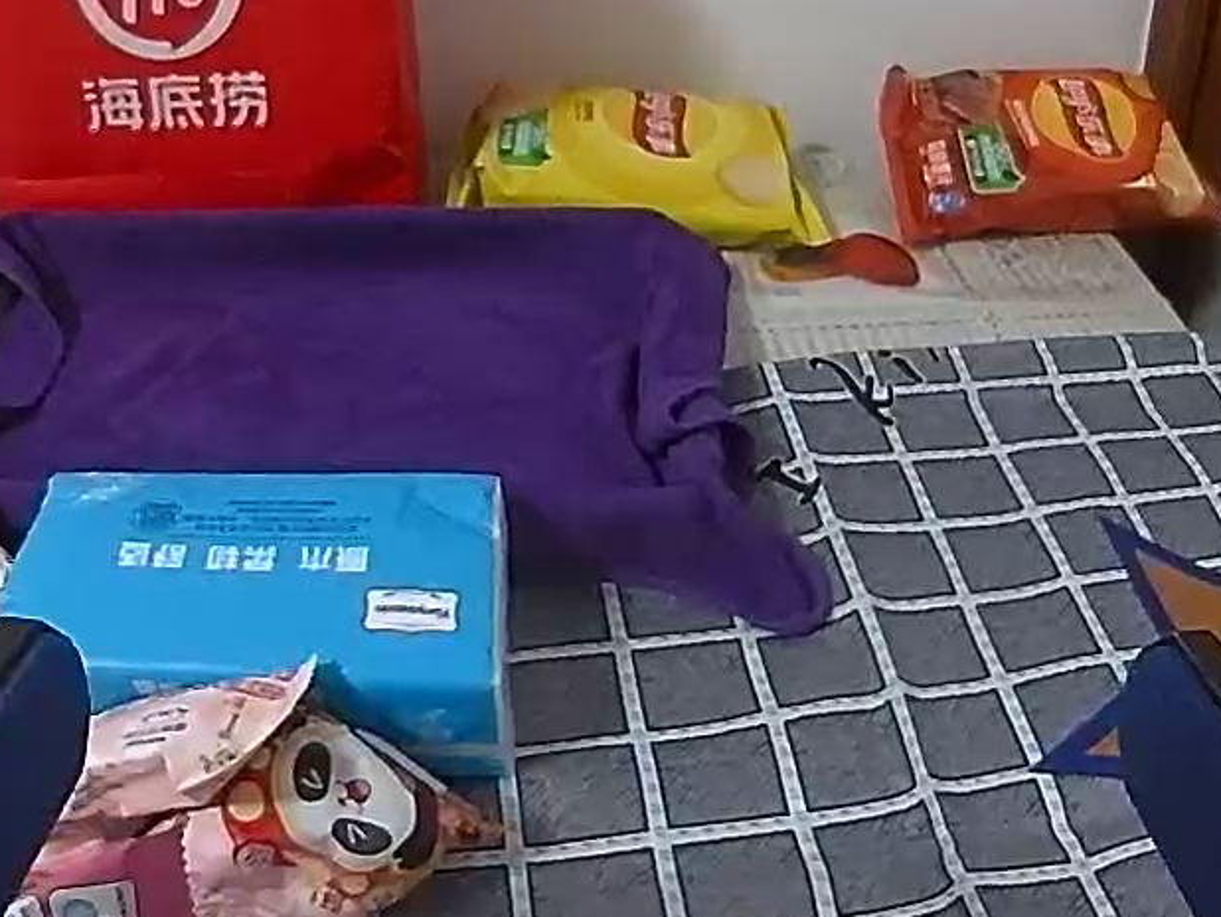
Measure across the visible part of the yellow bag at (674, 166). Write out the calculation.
Actual size ≈ 17.5 cm
Edge pixels: (467, 141), (804, 182)
Size in pixels = √((804 − 467)² + (182 − 141)²) = 339 px
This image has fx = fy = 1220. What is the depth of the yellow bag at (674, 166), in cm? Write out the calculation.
Depth = focal length × actual size / size in pixels = 1220 × 17.5 / 339 = 63.0 cm
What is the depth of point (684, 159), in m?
0.621
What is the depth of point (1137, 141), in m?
0.644
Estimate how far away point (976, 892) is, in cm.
30.7
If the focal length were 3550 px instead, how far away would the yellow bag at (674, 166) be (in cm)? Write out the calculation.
Depth = focal length × actual size / size in pixels = 3550 × 17.5 / 339 = 183.3 cm
